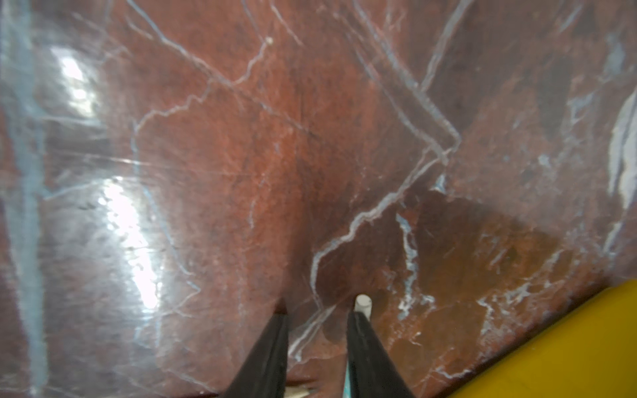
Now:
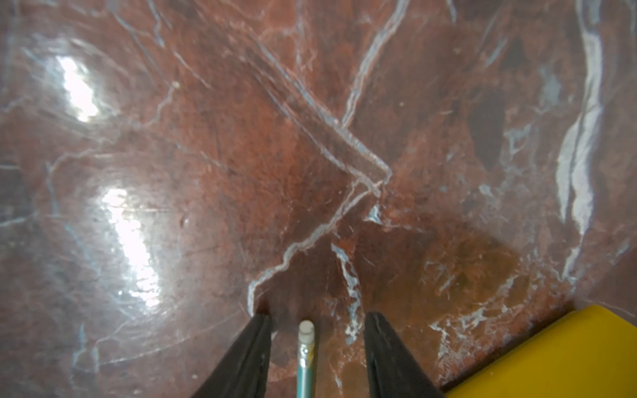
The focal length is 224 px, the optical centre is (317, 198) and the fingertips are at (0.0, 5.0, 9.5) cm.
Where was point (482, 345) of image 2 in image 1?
[523, 322]
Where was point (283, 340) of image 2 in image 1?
[340, 314]
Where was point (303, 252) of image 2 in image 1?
[369, 222]
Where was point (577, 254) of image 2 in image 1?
[619, 229]
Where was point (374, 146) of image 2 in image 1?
[448, 112]
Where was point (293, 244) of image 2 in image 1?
[360, 214]
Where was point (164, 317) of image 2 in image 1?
[229, 290]
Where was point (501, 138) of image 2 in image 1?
[564, 107]
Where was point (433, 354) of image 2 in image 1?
[477, 331]
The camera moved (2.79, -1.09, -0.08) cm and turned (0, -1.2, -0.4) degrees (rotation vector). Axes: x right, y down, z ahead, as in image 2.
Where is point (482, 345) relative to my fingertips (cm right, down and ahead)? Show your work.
Match in image 1: (523, 322)
Lens distortion: small
Corrected for the turn = (523, 322) rotated by (0, 1.2, 0.4) degrees = (531, 326)
Parallax in x = 531 − 482 = 49 px
Pixels from centre = 531 − 317 = 214 px
Depth = (focal length × move right − pixels from centre × move ahead) ÷ parallax = (224 × 2.79 − 214 × (-0.08)) ÷ 49 = (624.96 − (-17.12)) ÷ 49 = 642.08 ÷ 49 = 13.1 cm
Right of the camera ≈ 9.8 cm
Down from the camera ≈ 8.1 cm
Offset = (right, down, depth) − fingertips = (9.8, 8.1, 13.1) − (0.0, 5.0, 9.5) = (9.8, 3.1, 3.6) cm
Would the fingertips close on that exact spot? no
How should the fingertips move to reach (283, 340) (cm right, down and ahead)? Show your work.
Match in image 1: (340, 314)
Lens distortion: small
Corrected for the turn = (340, 314) rotated by (0, 1.2, 0.4) degrees = (344, 314)
Parallax in x = 344 − 283 = 61 px
Pixels from centre = 344 − 317 = 27 px
Depth = (focal length × move right − pixels from centre × move ahead) ÷ parallax = (224 × 2.79 − 27 × (-0.08)) ÷ 61 = (624.96 − (-2.16)) ÷ 61 = 627.12 ÷ 61 = 10.3 cm
Right of the camera ≈ -1.5 cm
Down from the camera ≈ 6.1 cm
Offset = (right, down, depth) − fingertips = (-1.5, 6.1, 10.3) − (0.0, 5.0, 9.5) = (-1.5, 1.1, 0.8) cm
Would the fingertips close on that exact spot? maybe
